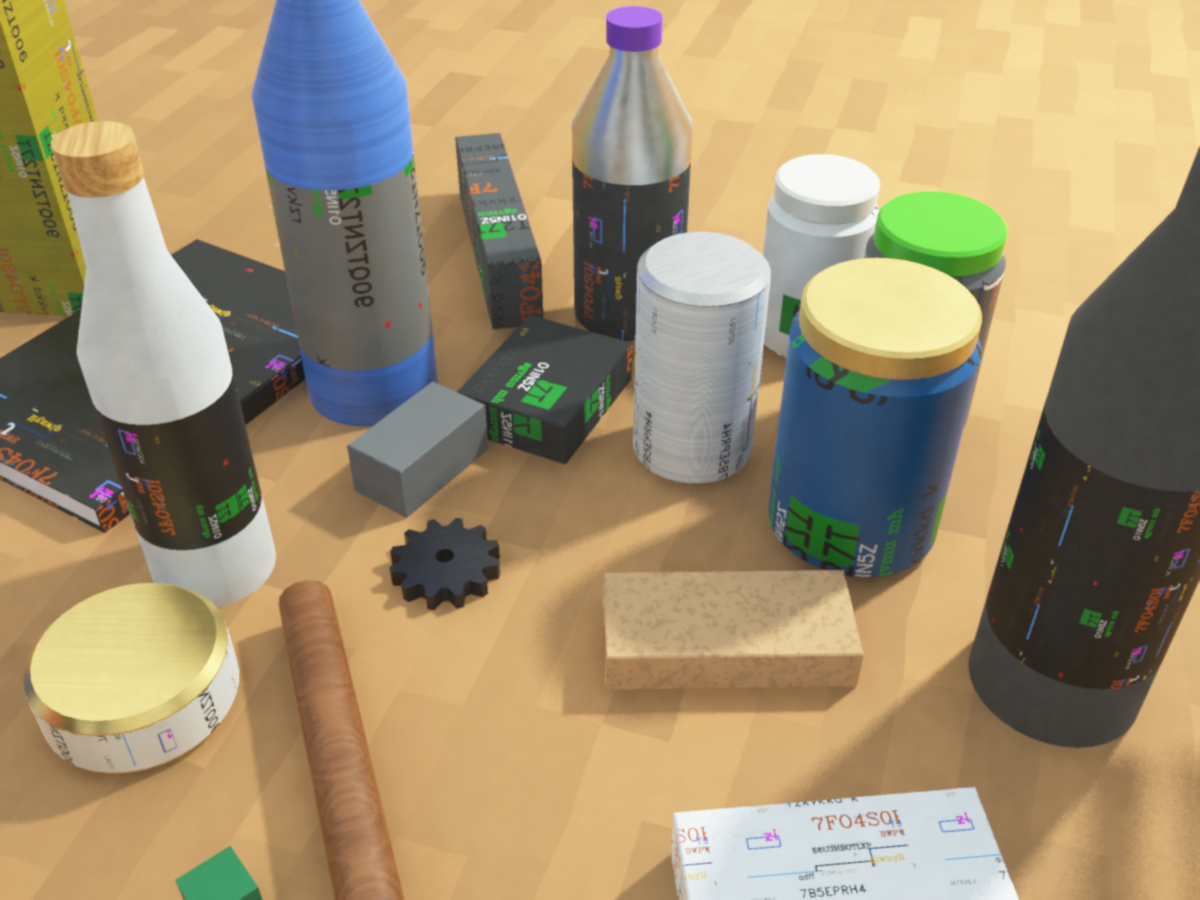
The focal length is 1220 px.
Who is nearer to the camera, the block @ x=418, y=448 or the can @ x=132, y=677? can
how much behind pixel x=674, y=868 is pixel x=559, y=631
Give it in millimetres. 99
Estimate depth: the gear @ x=445, y=563. Give it in millimetres. 603
Which object, pixel x=465, y=331 or pixel x=1139, y=199, has more distance to the camera? pixel x=1139, y=199
Does pixel x=75, y=498 lie farther from the camera than pixel x=1192, y=497? Answer yes or no. yes
distance camera pixel x=366, y=398
Give it in millimetres. 687
